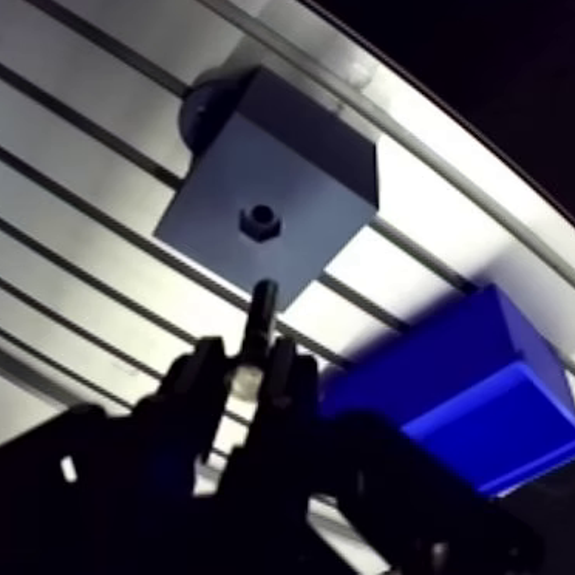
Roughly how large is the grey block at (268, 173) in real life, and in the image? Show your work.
True size ≈ 9.7 cm
Endpoints: (206, 267), (316, 102)
Apparent size = √((316 − 206)² + (267 − 102)²) = 198 px
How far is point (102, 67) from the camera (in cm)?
27.6
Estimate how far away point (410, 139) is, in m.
0.312
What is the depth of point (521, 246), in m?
0.343
